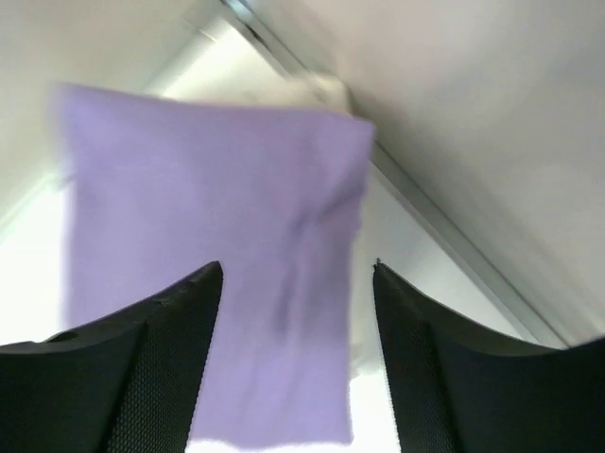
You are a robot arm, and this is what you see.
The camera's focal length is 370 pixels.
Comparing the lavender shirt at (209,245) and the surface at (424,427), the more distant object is the lavender shirt at (209,245).
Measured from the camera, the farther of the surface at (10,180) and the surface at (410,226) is the surface at (10,180).
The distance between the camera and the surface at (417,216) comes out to 31.8 cm.
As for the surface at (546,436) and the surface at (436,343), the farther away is the surface at (436,343).
